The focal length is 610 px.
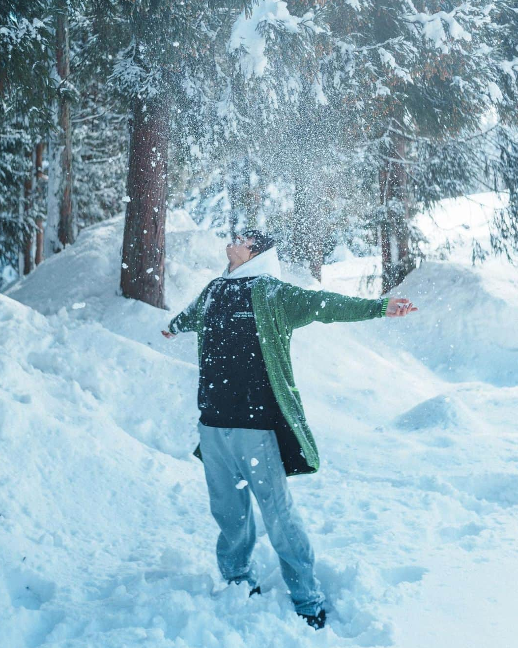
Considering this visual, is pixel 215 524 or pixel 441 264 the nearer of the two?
pixel 215 524

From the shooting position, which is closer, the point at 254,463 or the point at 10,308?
the point at 254,463

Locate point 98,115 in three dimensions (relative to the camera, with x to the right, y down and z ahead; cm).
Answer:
(-388, -504, 1478)

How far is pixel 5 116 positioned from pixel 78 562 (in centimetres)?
751

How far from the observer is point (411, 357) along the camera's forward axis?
12.0 metres

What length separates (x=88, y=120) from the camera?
1916cm

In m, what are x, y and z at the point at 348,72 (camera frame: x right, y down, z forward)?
(1.49, -4.19, 10.19)

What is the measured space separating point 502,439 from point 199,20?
7102 millimetres

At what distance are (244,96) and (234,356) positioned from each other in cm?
731

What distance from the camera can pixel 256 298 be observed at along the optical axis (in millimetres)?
3119

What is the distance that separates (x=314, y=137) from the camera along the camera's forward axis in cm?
1144

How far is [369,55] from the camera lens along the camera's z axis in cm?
1050

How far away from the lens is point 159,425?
249 inches

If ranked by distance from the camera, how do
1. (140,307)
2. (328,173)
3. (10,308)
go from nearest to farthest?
(10,308), (140,307), (328,173)

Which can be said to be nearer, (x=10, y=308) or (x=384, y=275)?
(x=10, y=308)

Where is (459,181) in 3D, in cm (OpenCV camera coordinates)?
(455, -323, 1387)

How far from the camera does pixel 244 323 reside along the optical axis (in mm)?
3123

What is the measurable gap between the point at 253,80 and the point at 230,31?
1.46 meters

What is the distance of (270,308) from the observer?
311 centimetres

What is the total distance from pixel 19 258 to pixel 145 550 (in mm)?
18345

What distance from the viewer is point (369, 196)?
13841mm

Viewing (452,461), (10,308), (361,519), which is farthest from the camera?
(10,308)

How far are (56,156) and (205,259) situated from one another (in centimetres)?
584
